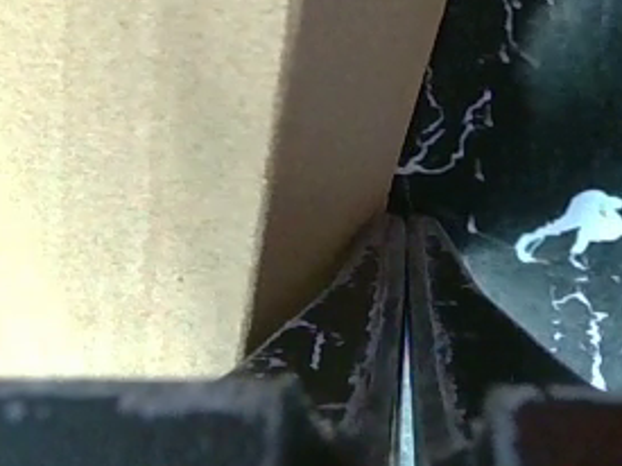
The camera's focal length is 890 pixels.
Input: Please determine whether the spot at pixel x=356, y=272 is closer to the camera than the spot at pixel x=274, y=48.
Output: no
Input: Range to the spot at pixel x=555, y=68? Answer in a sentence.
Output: Relative to the camera, the spot at pixel x=555, y=68 sits at a depth of 12.5 centimeters.
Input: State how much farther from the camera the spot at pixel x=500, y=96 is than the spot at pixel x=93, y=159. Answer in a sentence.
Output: Seen from the camera, the spot at pixel x=500, y=96 lies further off than the spot at pixel x=93, y=159 by about 2.4 centimeters.
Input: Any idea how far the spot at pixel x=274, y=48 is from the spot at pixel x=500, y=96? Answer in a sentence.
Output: The distance from the spot at pixel x=274, y=48 to the spot at pixel x=500, y=96 is 5.4 centimeters.
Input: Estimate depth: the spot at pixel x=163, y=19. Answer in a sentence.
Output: The distance between the camera and the spot at pixel x=163, y=19 comes out to 9.2 centimeters.
